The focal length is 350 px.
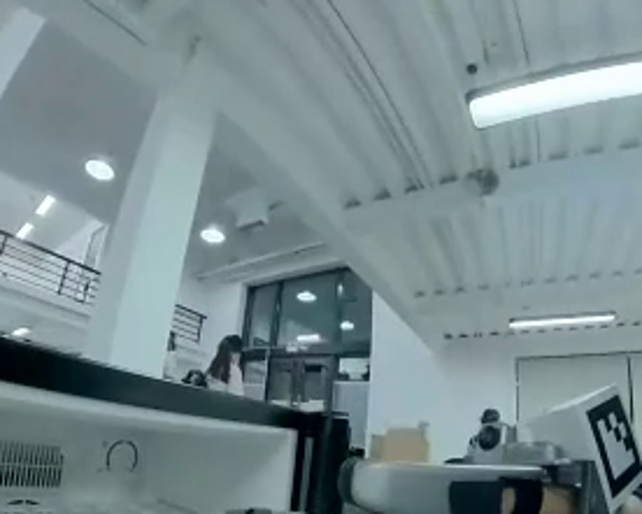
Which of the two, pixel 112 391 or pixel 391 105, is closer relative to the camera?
pixel 112 391

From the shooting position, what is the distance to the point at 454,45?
166.3cm

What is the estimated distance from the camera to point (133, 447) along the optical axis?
359 mm

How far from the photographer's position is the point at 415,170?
2.49 m

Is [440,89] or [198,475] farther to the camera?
[440,89]

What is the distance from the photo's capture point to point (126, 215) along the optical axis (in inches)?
49.39

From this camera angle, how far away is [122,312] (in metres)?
1.01

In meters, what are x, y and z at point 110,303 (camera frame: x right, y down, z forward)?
(-0.708, 0.134, 1.048)

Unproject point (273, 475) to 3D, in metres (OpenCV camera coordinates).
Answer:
(-0.042, 0.225, 0.316)

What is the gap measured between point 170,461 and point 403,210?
2.51m

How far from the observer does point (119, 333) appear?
982 millimetres

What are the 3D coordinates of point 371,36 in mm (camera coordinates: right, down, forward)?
(269, -1068, 1673)

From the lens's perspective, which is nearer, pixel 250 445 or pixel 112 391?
pixel 112 391

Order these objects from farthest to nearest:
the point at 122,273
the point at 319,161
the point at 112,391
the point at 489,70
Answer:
the point at 319,161 > the point at 489,70 > the point at 122,273 > the point at 112,391

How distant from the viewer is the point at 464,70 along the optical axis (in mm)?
1778

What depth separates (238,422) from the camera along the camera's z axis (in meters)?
0.25

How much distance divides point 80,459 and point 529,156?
2.71 meters

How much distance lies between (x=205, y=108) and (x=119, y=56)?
0.47 m

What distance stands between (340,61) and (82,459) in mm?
1995

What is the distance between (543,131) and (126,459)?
256.0 cm

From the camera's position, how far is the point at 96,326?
104.2 cm

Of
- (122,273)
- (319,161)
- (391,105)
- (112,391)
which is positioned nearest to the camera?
(112,391)

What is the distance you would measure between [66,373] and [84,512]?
28.5 cm
